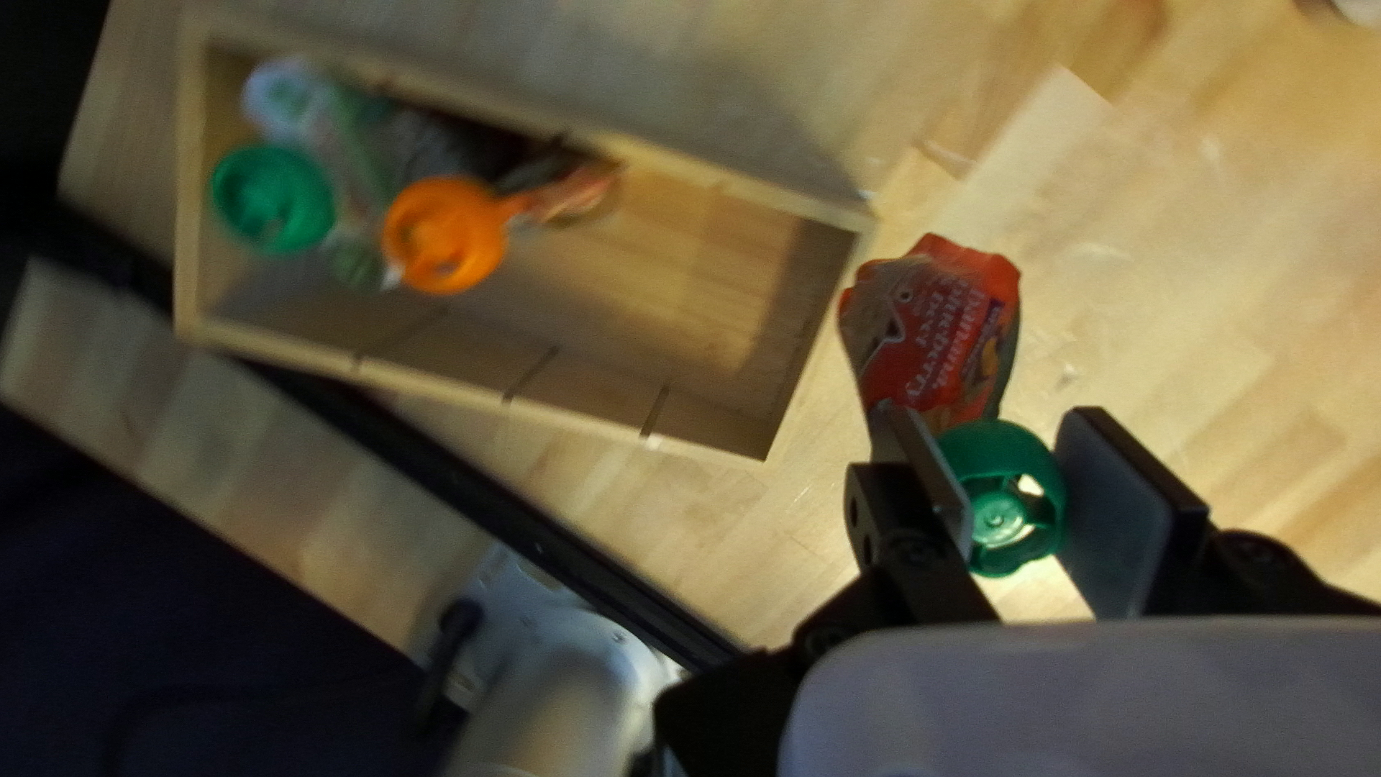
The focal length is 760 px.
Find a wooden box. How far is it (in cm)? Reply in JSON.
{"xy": [635, 333], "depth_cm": 38.6}
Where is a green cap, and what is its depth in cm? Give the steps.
Location: (270, 187)
Edges: (237, 233), (311, 160)
Span in the image = sqrt((311 - 237)^2 + (233 - 160)^2) = 104 px
True span: about 3.1 cm
Distance = focal length * true span / span in the image = 760 * 3.1 / 104 = 22.7 cm
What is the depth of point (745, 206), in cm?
35.4
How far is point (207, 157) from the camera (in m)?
0.28
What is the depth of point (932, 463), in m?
0.13
